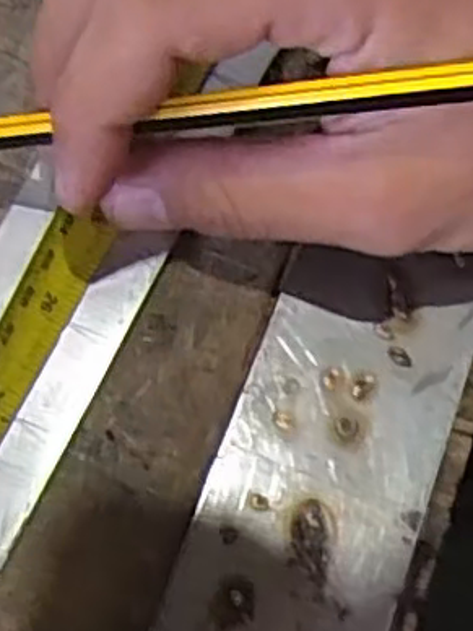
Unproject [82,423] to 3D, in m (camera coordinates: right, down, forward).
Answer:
(-0.035, 0.024, 0.217)

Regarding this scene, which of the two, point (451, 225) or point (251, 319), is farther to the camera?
point (251, 319)

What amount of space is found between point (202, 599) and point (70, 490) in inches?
1.46

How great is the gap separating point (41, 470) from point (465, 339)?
0.337 feet

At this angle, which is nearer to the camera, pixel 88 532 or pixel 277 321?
pixel 88 532

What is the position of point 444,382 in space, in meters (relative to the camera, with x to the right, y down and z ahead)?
(0.047, 0.016, 0.229)

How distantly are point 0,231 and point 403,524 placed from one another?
0.114 metres

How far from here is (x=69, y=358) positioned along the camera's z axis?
22.0cm

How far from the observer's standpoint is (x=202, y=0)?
6.81 inches

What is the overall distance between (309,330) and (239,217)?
3.4 cm

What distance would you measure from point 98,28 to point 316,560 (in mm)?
117

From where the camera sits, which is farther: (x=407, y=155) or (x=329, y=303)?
(x=329, y=303)

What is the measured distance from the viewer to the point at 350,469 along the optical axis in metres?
0.218

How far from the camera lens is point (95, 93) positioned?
0.597ft

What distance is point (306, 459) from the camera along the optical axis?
21.8 cm

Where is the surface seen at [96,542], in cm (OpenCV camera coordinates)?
(-3.0, 4.9, 20.9)

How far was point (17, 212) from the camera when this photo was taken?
23.1 centimetres

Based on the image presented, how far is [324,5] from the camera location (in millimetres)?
178

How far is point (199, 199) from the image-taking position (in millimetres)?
213

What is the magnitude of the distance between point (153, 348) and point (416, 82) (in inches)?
3.30

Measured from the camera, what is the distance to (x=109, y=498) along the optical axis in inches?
8.34
